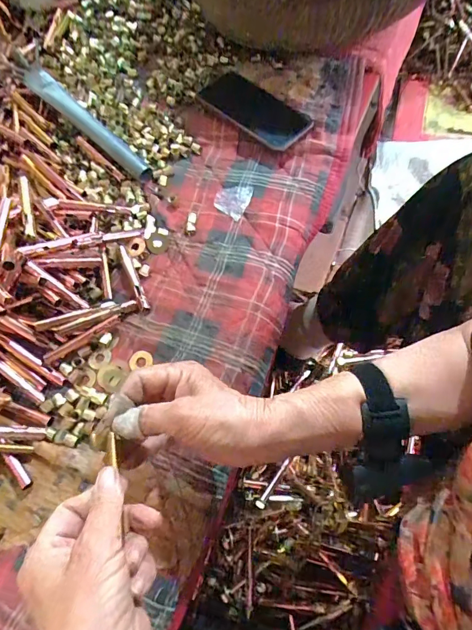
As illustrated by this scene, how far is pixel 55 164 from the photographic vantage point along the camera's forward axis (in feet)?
1.65

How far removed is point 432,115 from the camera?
1.28 meters

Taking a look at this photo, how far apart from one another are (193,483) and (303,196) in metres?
0.35

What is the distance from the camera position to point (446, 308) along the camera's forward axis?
0.41 m

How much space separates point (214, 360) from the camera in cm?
41.1

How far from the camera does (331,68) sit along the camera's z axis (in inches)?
22.17

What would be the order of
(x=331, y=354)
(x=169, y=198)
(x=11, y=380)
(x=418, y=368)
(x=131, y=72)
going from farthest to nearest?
(x=331, y=354) → (x=131, y=72) → (x=169, y=198) → (x=11, y=380) → (x=418, y=368)

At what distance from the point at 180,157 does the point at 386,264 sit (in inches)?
11.89

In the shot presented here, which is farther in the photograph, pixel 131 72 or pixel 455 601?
pixel 131 72

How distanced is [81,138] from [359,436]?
493mm

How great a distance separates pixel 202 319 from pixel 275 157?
0.24 metres

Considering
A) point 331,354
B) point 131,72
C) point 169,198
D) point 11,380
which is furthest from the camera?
point 331,354

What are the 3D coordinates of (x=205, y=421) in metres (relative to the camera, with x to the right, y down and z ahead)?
(-0.022, 0.076, 0.283)

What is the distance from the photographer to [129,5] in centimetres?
63.2

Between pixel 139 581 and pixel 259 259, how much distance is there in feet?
1.06

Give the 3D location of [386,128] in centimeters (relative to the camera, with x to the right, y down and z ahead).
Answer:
(51.5, -63.7, 136.4)

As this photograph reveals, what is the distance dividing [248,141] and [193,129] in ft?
0.27

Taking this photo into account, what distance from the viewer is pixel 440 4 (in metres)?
1.41

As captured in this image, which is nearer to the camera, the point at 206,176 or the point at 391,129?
the point at 206,176

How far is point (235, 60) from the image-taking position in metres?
0.58

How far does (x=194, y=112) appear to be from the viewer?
0.54 metres

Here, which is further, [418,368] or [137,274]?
[137,274]

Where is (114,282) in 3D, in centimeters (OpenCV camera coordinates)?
(-14.1, -3.7, 46.3)
